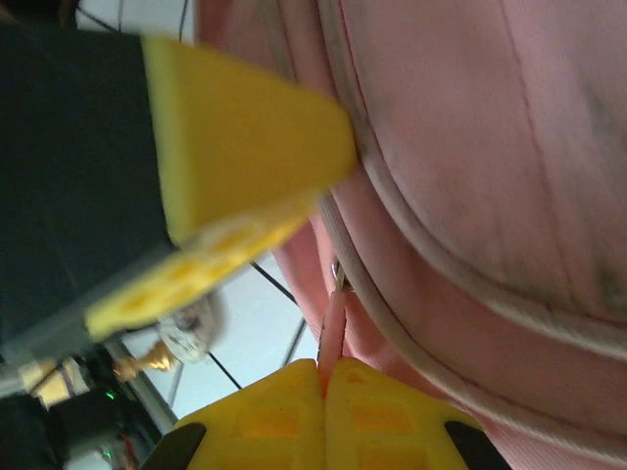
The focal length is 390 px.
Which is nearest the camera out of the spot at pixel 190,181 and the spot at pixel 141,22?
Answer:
The spot at pixel 190,181.
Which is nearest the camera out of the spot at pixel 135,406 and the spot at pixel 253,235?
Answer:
The spot at pixel 253,235.
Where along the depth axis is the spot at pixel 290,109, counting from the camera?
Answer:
Approx. 7.1 cm.
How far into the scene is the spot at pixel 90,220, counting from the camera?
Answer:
Approx. 5.9 cm.
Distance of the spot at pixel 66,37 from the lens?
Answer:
Approx. 6.1 cm.
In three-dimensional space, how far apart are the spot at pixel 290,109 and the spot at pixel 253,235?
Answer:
Approx. 2.5 cm.
